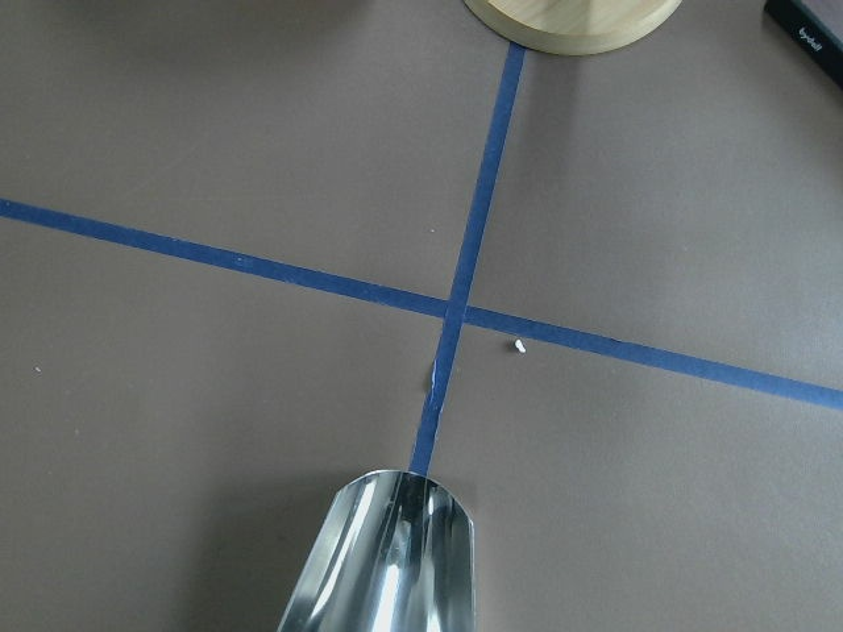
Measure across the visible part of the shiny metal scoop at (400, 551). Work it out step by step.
Physical size ≈ 8.1 cm
Opposite edges: (311, 551), (472, 551)
Apparent size = 472 − 311 = 161 px
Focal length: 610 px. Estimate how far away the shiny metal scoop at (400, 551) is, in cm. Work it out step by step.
Distance from the camera = focal length × physical size ÷ apparent size = 610 × 8.1 ÷ 161 = 30.7 cm
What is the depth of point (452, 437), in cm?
32.7
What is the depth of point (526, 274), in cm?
33.6
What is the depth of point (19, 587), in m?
0.32
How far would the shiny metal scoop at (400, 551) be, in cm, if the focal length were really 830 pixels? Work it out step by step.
Distance from the camera = focal length × physical size ÷ apparent size = 830 × 8.1 ÷ 161 = 41.8 cm
